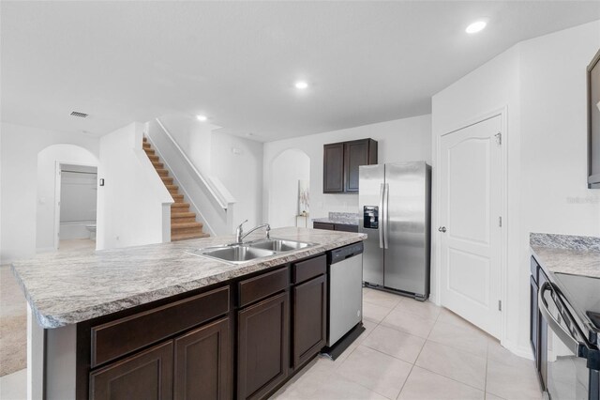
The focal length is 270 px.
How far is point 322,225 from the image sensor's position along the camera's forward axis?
4648 millimetres

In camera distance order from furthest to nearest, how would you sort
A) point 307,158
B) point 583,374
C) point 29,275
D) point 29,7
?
point 307,158
point 29,7
point 29,275
point 583,374

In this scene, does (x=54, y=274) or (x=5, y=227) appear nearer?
(x=54, y=274)

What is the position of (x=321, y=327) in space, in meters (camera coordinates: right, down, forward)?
(0.17, 1.00, 2.16)

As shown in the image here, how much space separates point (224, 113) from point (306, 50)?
7.07 feet

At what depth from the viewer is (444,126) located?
3.19 metres

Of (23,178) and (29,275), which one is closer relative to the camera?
(29,275)

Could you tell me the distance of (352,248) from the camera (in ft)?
8.18

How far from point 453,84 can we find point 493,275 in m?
2.04

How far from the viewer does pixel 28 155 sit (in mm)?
4977

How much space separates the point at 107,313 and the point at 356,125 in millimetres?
4529

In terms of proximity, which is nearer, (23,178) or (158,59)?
(158,59)

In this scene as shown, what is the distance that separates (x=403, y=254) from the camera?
11.8ft

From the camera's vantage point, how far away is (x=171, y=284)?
1.17m

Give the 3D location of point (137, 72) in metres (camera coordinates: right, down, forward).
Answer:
(-1.66, -1.29, 2.79)

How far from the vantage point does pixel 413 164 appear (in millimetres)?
3463

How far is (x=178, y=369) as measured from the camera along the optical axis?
1.22 m

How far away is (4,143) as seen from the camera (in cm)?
472

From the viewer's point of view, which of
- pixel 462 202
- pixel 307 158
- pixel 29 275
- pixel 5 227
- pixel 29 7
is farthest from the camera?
pixel 307 158

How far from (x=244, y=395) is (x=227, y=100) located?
10.7 ft

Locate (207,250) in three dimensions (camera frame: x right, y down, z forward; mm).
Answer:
(-650, 353, 1927)

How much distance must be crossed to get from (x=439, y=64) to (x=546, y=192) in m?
1.45

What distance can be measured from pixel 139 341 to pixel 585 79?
3276mm
